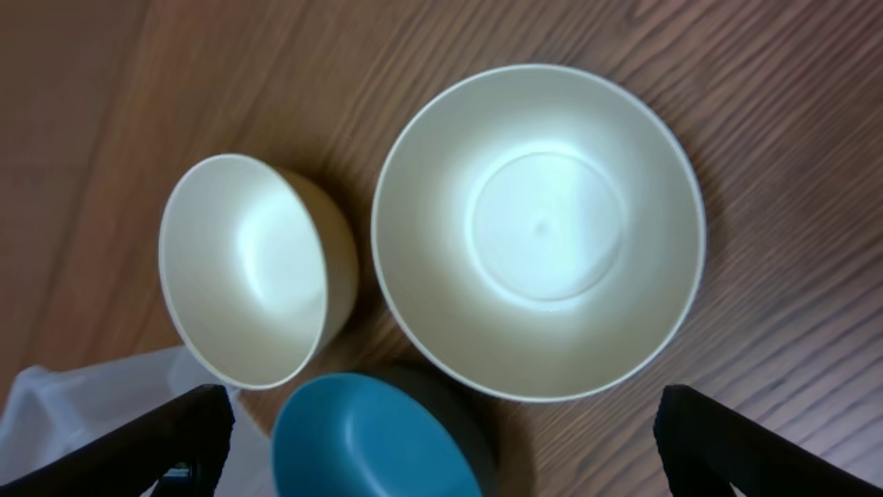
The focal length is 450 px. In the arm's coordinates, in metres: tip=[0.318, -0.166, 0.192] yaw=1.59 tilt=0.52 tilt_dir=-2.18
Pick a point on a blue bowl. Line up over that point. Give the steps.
Blue bowl: at (373, 435)
Going straight down, the gripper lands at: (575, 264)
Error right in the image ≈ -0.151 m
Error up in the image ≈ -0.152 m
Image right, in the arm's axes = (cos(yaw), sin(yaw)) = (cos(1.59), sin(1.59)) = (-0.019, 1.000)
Image up, in the arm's axes = (-sin(yaw), cos(yaw)) = (-1.000, -0.019)
Move = error right × image right + error up × image up = -0.151 × (-0.019, 1.000) + (-0.152) × (-1.000, -0.019) = (0.155, -0.148) m
New position = tip + move = (0.318, -0.166) + (0.155, -0.148) = (0.473, -0.314) m
Distance to move = √(0.155² + (-0.148)²) = 0.214 m
Lined up before the move (within 0.02 m)? 0.214 ≥ 0.02, so no
